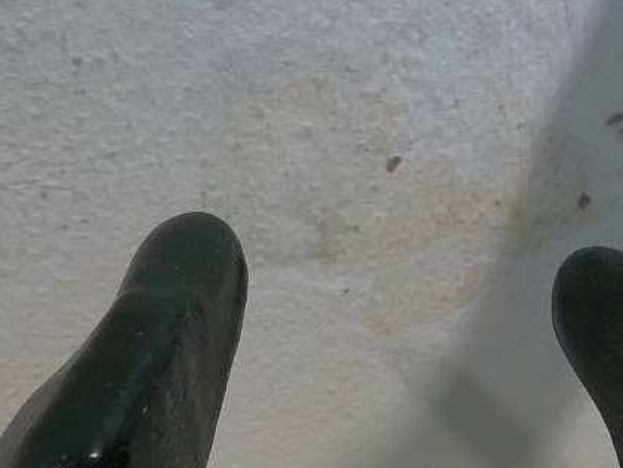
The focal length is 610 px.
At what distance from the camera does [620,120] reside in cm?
16.5

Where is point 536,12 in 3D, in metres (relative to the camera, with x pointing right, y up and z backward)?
(0.053, 0.052, -0.139)

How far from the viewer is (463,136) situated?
153 millimetres

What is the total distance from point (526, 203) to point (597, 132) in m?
0.028

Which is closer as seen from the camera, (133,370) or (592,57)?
(133,370)

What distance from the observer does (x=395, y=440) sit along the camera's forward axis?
0.715ft

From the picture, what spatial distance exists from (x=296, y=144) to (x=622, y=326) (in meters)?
0.083

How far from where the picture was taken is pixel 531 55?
0.475ft

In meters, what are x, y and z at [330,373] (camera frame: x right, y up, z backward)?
(0.006, -0.044, -0.189)

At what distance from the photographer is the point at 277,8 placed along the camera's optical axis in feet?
0.399

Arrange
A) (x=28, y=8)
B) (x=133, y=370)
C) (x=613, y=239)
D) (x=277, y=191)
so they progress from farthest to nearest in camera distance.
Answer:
(x=613, y=239)
(x=277, y=191)
(x=28, y=8)
(x=133, y=370)

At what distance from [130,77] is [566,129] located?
112mm

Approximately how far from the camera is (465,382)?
0.210 metres

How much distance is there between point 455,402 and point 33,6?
177 mm

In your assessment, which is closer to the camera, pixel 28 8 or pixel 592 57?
pixel 28 8

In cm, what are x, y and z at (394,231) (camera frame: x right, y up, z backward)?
(2.3, 0.1, -16.4)

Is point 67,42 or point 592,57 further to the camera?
point 592,57

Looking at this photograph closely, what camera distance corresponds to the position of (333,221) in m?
0.156

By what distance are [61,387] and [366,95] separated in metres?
0.096

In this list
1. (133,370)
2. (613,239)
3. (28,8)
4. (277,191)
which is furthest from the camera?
(613,239)

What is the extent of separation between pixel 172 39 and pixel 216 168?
0.030 metres

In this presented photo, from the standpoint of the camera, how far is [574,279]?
0.313ft

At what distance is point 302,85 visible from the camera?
0.434 ft
